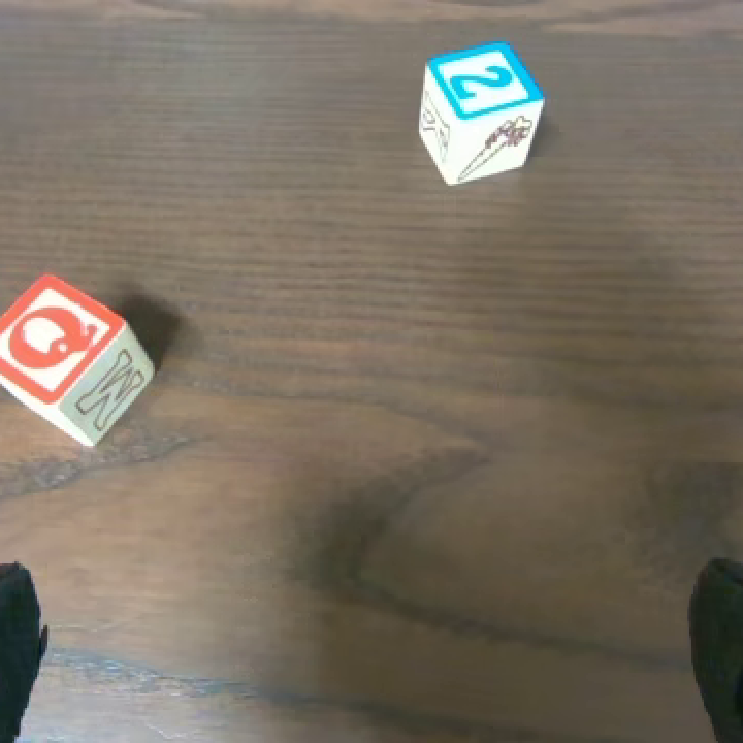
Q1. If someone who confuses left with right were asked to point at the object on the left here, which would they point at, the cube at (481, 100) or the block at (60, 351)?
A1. The cube.

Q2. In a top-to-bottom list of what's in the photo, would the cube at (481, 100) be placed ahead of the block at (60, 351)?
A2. Yes.

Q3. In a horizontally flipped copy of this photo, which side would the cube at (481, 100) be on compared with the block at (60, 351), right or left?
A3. Left.

